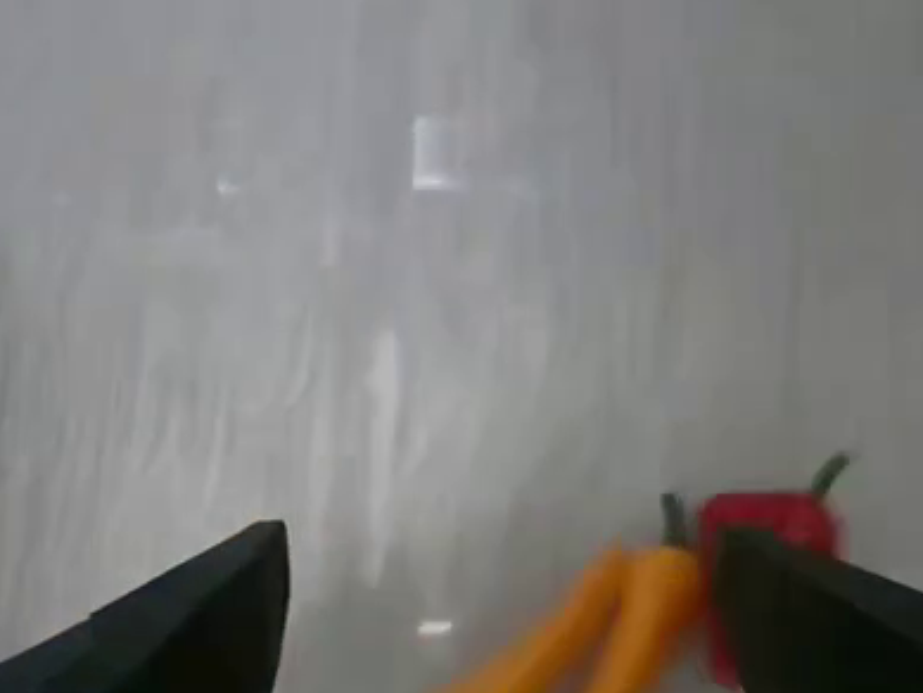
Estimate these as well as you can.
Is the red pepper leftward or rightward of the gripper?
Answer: right
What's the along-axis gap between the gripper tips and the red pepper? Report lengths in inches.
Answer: about 1.0 inches
